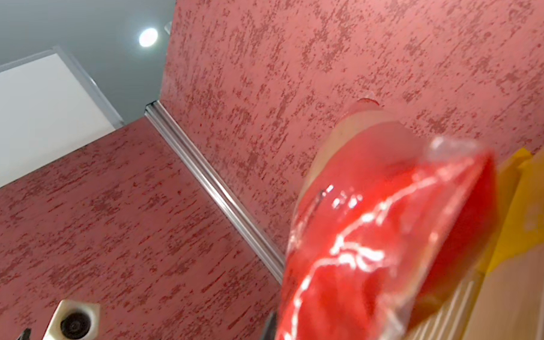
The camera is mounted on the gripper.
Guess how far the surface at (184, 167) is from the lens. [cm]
101.9 centimetres

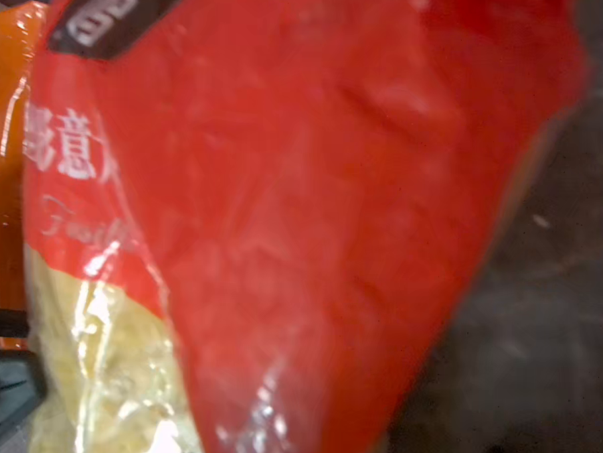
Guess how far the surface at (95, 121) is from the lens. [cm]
9.7 centimetres

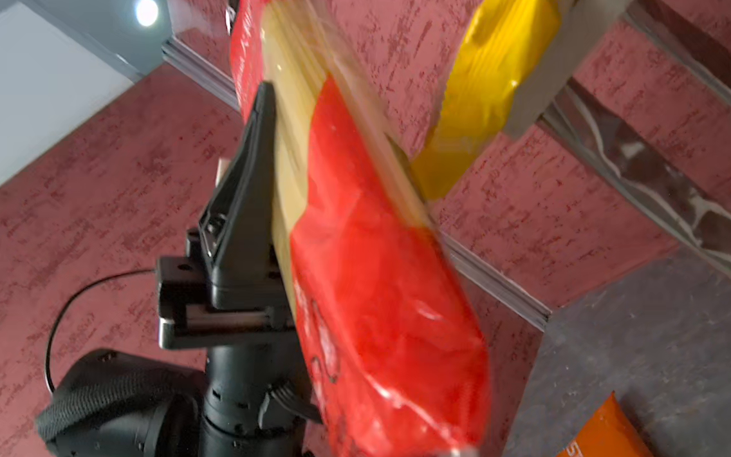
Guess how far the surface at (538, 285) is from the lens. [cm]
86.3 centimetres

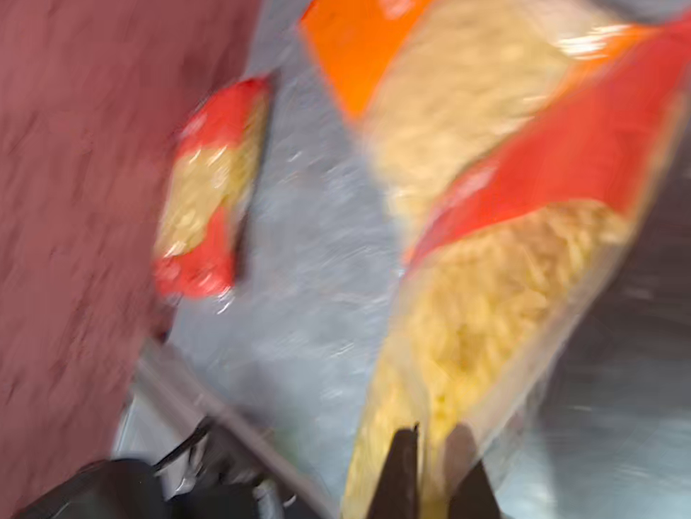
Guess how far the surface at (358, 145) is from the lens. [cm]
39.1 centimetres

